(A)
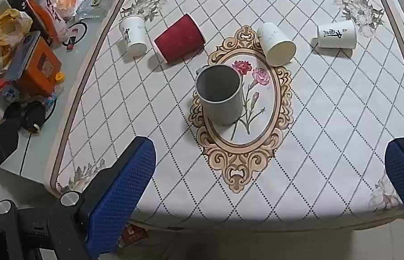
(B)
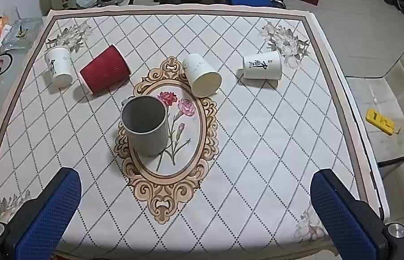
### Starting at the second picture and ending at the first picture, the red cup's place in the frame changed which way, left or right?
Right.

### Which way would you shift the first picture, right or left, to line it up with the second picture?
Left.

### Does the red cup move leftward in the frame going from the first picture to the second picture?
Yes.

